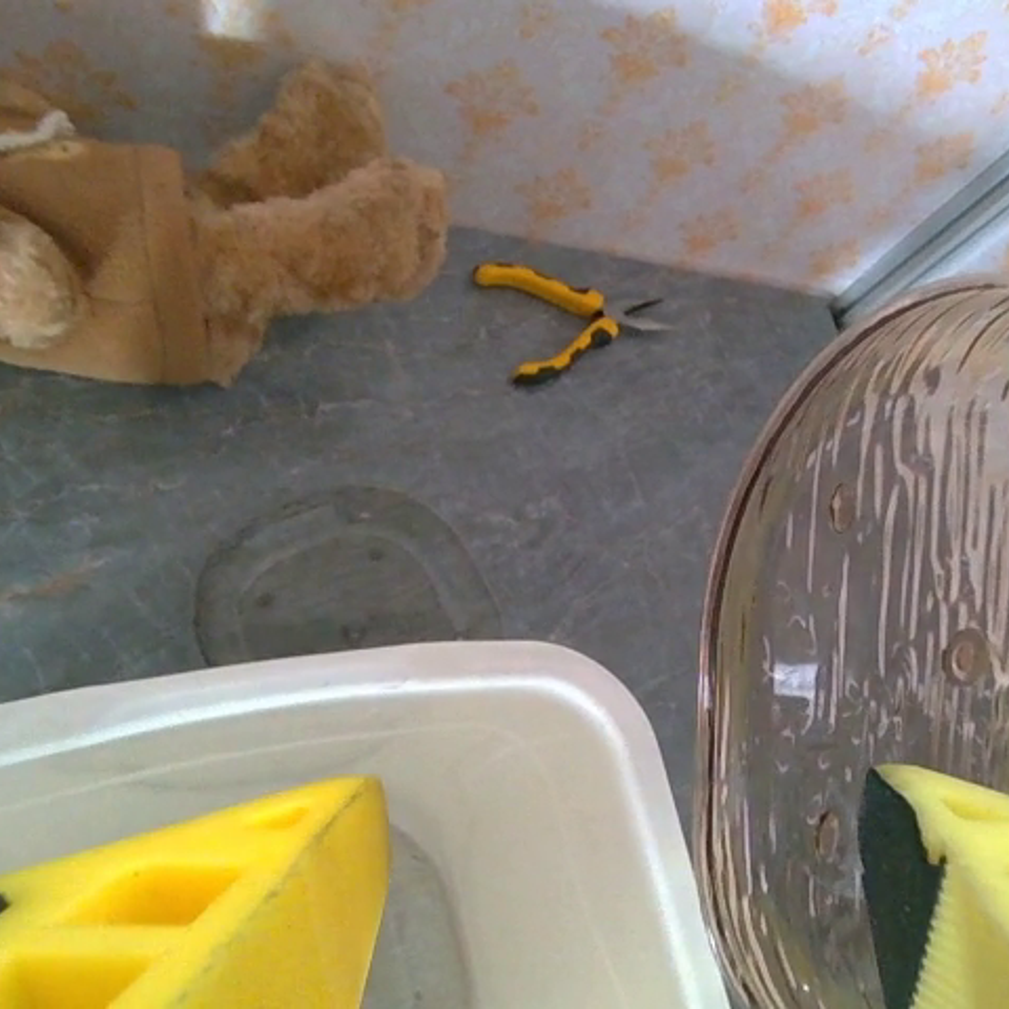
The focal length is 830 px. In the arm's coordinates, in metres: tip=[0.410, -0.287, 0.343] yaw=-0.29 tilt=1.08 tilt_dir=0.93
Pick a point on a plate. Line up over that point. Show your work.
Plate: at (1003, 566)
Where the gripper would land: (195, 931)
Gap right in the image ≈ 0.104 m
Gap up in the image ≈ 0.062 m
Image right, in the arm's axes = (cos(yaw), sin(yaw)) = (cos(-0.29), sin(-0.29)) = (0.958, -0.286)
Image up, in the arm's axes = (-sin(yaw), cos(yaw)) = (0.286, 0.958)
Move = gap right * image right + gap up * image up = 0.104 * (0.958, -0.286) + 0.062 * (0.286, 0.958) = (0.117, 0.030) m
Target = tip + move = (0.410, -0.287) + (0.117, 0.030) = (0.527, -0.257) m
Length of the move = sqrt(0.117^2 + 0.030^2) = 0.121 m
Lined up before moving (within 0.02 m)? 0.121 >= 0.02, so no
